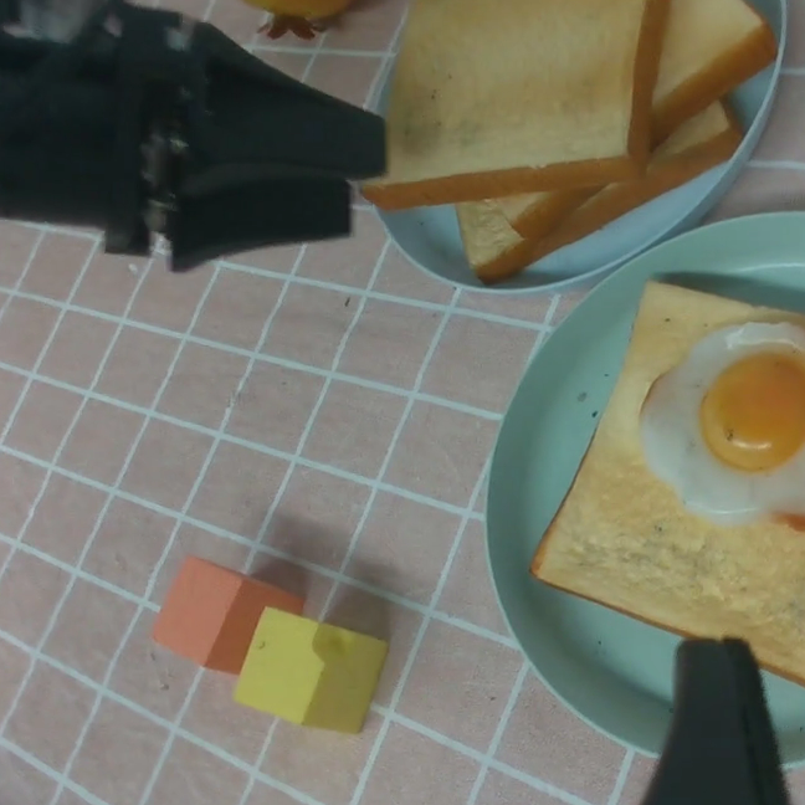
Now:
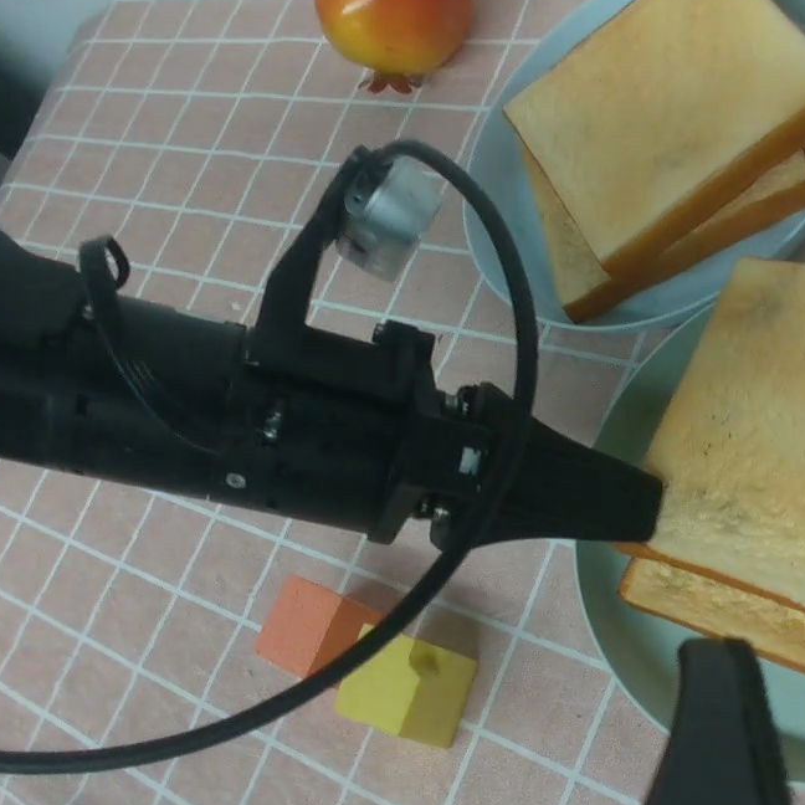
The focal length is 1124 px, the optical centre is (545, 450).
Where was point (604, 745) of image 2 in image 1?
[518, 729]
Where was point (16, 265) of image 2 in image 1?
moved
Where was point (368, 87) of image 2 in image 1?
[267, 32]
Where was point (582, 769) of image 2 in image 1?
[495, 753]
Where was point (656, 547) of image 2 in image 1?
[570, 529]
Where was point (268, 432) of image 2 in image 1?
moved
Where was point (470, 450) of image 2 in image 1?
moved
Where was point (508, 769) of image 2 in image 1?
[420, 755]
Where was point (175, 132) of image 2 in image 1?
hidden
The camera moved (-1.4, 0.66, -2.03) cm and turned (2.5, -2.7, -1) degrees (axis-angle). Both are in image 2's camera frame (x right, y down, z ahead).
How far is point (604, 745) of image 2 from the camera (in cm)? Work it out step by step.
Same point in image 1: (518, 729)
Lens distortion: small
With the camera's turn undone = (518, 729) rotated by (-2.5, 2.7, 1) degrees = (566, 782)
Shift in x = 566 − 604 = -38 px
Pixels from centre = 566 − 545 = 21 px
Depth = (focal length × move right − pixels from centre × move ahead) / shift = (1124 × (-1.4) − 21 × (-2.03)) / (-38) = (-1573.6 − (-42.63)) / (-38) = -1530.97 / (-38) = 40.3 cm
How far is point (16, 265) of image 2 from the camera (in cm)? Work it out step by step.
Same point in image 1: it moved, so can't triangulate
Estimated depth ≈ 32.1 cm
